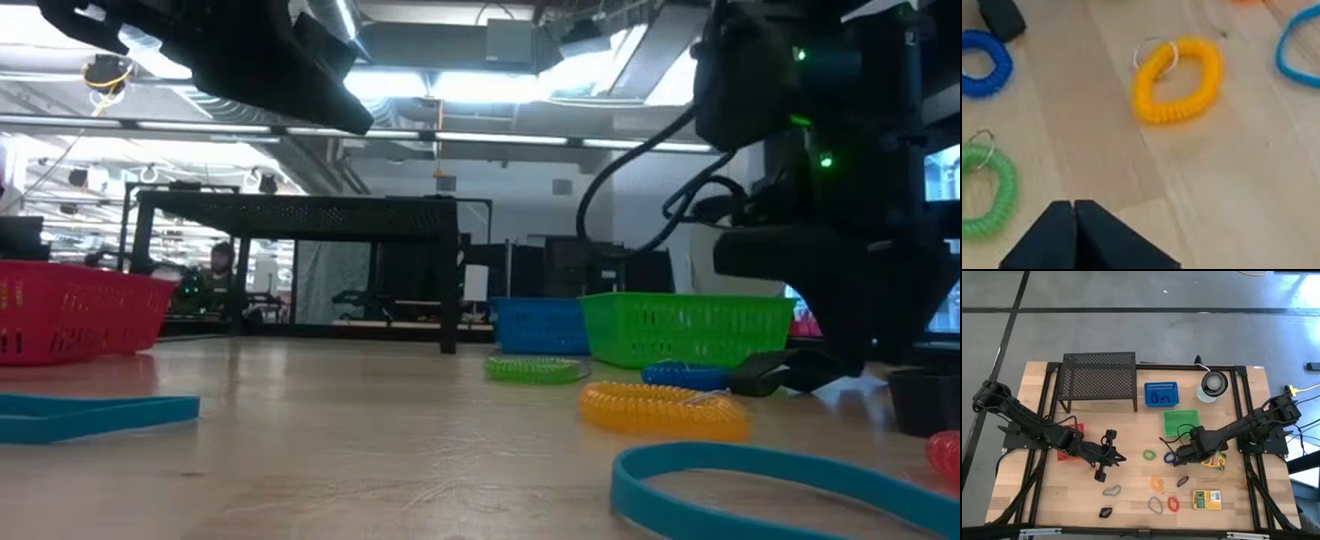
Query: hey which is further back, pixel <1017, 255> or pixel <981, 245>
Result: pixel <981, 245>
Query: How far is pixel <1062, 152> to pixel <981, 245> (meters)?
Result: 0.064
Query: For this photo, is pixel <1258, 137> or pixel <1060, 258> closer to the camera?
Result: pixel <1060, 258>
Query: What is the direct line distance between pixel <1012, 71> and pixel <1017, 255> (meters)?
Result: 0.244
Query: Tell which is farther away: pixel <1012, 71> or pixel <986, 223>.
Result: pixel <1012, 71>
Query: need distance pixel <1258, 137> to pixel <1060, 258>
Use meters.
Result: 0.210
